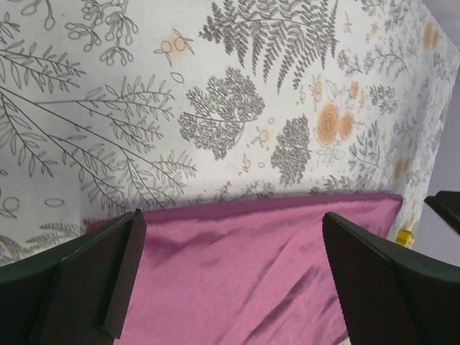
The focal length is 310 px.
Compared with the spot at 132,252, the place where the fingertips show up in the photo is higher.
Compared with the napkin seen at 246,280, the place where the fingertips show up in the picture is higher.
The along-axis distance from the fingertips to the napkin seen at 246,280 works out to 1.4 cm.
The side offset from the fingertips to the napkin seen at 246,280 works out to 1.1 cm to the right.
